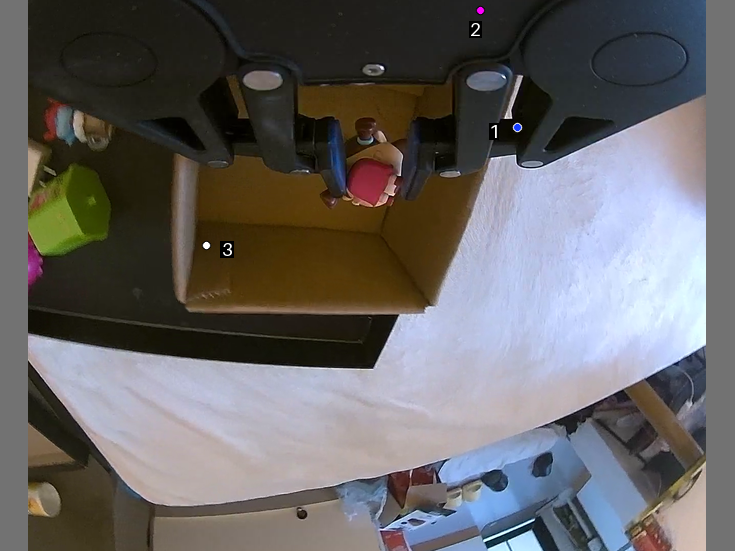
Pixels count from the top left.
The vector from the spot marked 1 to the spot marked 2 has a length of 4.6 centimetres.
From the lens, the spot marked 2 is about 4.1 centimetres away.
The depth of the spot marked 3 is 20.7 centimetres.
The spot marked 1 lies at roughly 8.1 centimetres from the camera.
